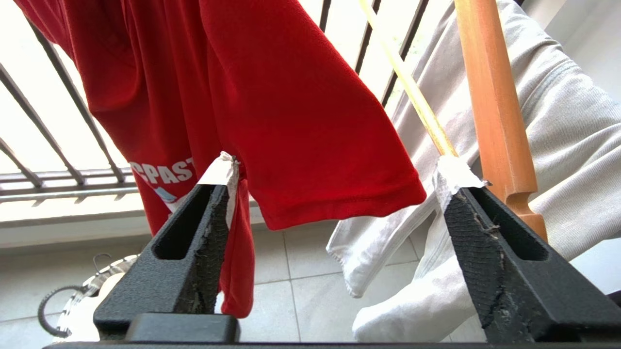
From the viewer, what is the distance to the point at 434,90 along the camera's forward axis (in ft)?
1.613

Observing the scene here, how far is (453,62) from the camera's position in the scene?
1.511ft

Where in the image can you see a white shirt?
[557,145]

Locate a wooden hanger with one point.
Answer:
(495, 102)

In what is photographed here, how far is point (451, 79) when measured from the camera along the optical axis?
0.472 m
